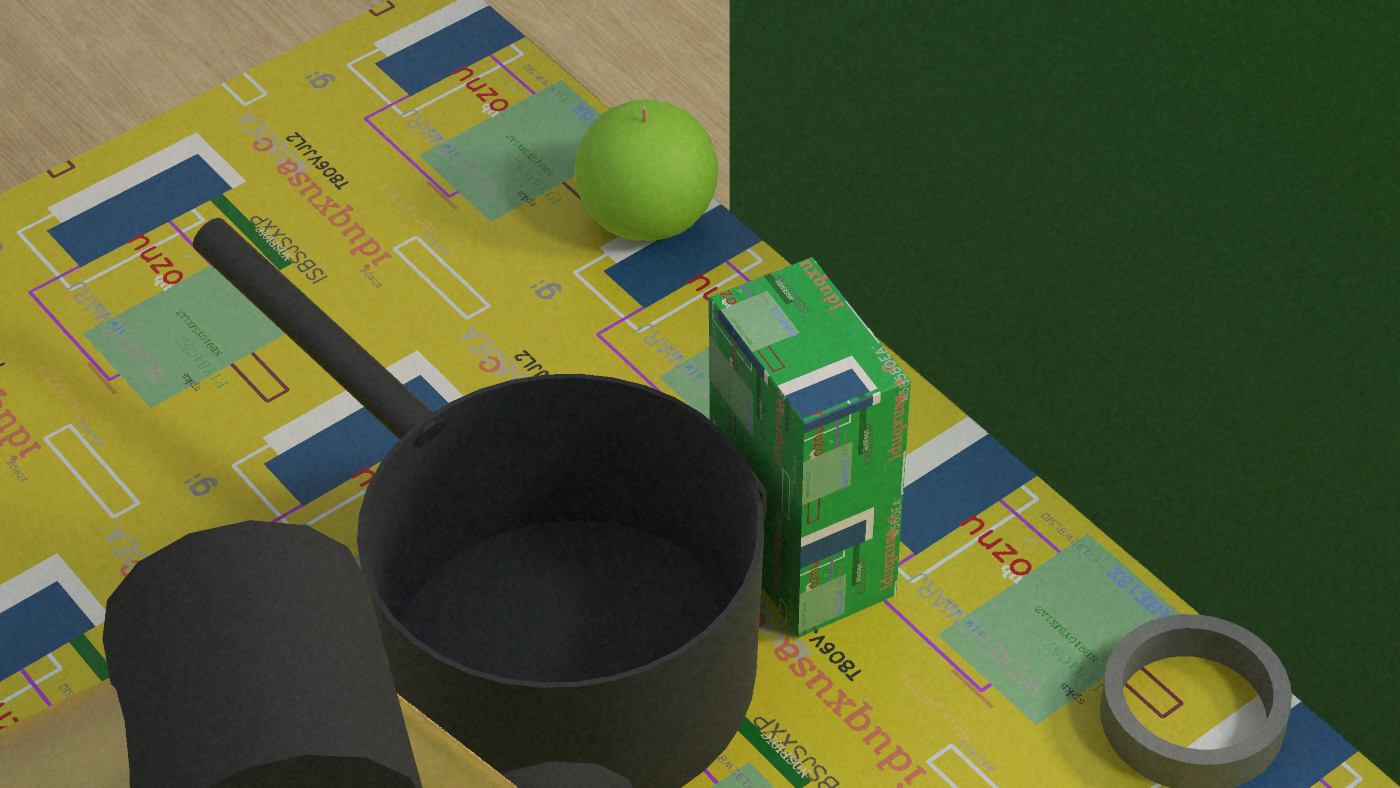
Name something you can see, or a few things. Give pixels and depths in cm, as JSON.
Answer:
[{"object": "box", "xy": [813, 439], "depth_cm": 140.9}, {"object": "pot", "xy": [548, 555], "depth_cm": 155.6}]

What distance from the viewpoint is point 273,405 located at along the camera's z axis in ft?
5.37

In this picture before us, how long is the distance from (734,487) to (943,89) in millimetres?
556

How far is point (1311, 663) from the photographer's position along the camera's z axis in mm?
1926

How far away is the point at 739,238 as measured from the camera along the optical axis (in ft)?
5.65

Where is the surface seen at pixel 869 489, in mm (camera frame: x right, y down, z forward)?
(85, 48, 1461)

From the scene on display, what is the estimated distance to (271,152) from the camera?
177.6 centimetres

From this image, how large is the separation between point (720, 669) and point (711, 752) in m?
0.07

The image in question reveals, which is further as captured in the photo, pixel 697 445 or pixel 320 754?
pixel 697 445

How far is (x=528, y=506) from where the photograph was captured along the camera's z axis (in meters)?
1.56

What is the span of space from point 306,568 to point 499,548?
486 mm

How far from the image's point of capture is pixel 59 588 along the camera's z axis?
5.083ft

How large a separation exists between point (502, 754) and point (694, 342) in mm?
340

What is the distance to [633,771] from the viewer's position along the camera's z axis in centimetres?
142.6

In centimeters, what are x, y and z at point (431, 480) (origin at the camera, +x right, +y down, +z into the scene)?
(-13.9, 4.5, 150.2)

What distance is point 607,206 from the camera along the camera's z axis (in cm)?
167.9

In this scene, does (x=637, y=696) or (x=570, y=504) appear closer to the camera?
(x=637, y=696)
